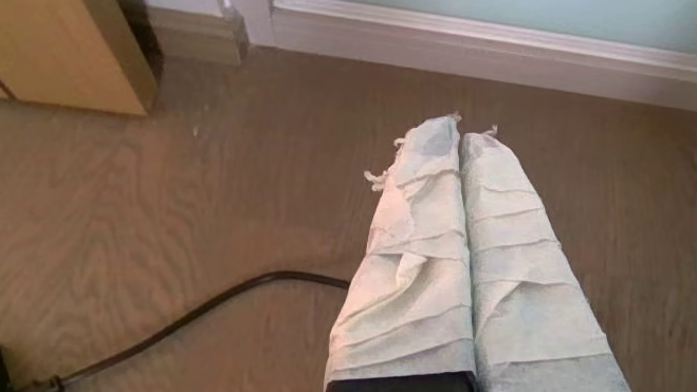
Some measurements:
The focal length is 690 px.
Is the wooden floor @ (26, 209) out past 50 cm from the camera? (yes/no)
Yes.
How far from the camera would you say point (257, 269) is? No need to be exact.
73 cm.
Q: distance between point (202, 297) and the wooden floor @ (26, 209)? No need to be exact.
22 cm.
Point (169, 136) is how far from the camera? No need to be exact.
80 cm.
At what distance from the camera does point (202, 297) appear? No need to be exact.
72 cm.
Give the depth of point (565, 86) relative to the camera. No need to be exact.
81 cm.
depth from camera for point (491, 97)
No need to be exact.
81 cm.
